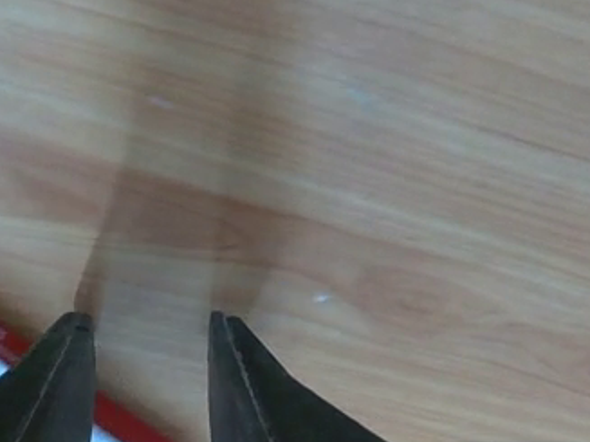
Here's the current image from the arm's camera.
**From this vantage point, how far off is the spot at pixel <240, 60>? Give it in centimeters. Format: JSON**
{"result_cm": 13}

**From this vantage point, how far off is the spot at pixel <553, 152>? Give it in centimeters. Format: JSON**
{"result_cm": 14}

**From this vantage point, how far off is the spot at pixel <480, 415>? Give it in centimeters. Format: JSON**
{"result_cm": 17}

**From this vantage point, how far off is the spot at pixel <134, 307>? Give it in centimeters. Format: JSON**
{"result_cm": 15}

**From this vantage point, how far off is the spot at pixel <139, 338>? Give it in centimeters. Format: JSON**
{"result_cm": 15}

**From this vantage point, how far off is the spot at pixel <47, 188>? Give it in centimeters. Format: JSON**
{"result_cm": 13}

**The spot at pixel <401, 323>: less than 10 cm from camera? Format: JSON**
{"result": false}

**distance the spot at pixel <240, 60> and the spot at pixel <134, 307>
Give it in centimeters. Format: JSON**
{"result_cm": 5}

